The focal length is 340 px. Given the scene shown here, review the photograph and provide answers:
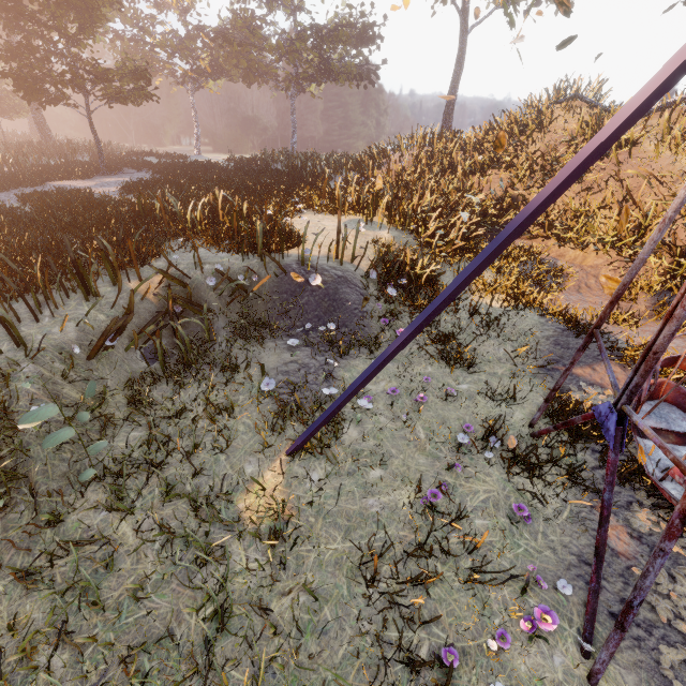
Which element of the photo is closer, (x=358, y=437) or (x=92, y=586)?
(x=92, y=586)

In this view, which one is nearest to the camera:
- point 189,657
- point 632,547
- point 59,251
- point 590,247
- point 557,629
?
point 189,657

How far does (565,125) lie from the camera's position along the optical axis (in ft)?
47.0

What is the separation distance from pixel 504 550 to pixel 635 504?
2211 millimetres

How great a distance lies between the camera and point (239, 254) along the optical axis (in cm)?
890

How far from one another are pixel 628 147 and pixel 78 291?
1763 cm

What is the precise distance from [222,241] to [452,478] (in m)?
8.51

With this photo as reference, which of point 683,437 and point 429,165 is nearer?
point 683,437

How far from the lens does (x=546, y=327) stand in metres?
7.45

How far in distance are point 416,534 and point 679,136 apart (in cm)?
1526

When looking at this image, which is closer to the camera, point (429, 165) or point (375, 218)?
point (375, 218)

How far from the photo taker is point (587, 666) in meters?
3.05

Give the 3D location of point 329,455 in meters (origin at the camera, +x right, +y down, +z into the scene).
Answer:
(-0.19, 1.61, 4.93)

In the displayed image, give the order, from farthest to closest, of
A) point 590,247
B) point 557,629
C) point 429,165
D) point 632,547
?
1. point 429,165
2. point 590,247
3. point 632,547
4. point 557,629

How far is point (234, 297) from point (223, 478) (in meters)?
4.87

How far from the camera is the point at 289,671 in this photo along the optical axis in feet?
9.82

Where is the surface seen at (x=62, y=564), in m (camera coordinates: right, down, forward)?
(-3.02, 2.39, 3.70)

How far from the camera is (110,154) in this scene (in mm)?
27328

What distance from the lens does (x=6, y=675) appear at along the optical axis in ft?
9.47

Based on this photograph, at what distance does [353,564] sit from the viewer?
3723 mm

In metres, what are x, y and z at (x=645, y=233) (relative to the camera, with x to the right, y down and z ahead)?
(8.97, -3.25, 10.16)

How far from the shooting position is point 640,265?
325 cm

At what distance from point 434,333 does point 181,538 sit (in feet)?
18.8
